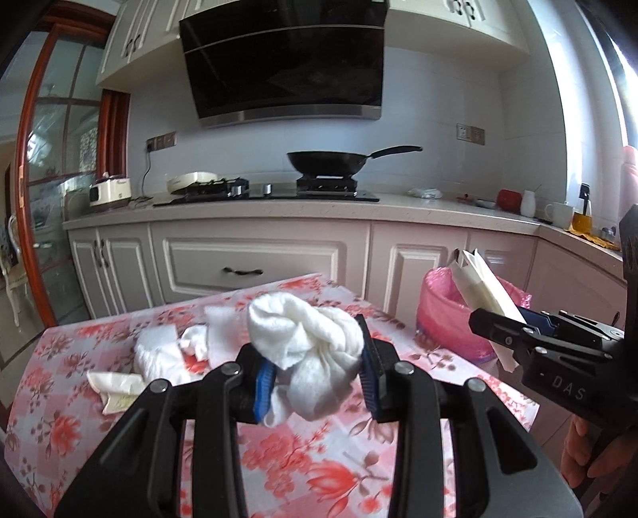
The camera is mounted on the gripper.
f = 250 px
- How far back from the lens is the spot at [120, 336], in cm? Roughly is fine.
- The depth is 35 cm.
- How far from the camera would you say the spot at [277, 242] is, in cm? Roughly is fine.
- Maybe 69 cm.
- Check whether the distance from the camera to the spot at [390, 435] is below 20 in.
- yes
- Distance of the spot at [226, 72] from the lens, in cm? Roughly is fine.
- The depth is 80 cm.
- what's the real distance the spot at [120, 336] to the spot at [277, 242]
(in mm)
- I get 479 mm.
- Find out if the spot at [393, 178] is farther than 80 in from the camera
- no
